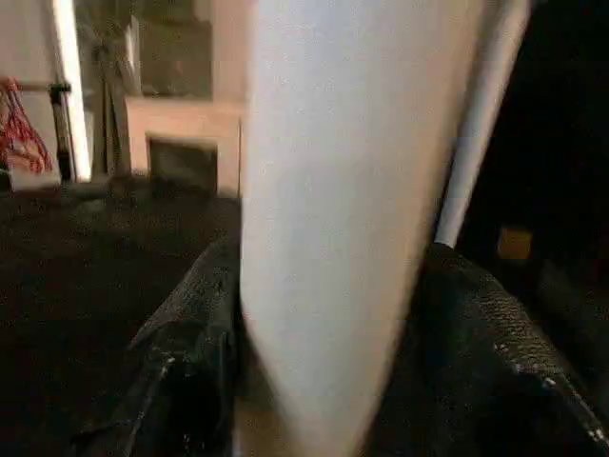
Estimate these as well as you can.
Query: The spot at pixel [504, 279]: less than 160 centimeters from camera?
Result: yep
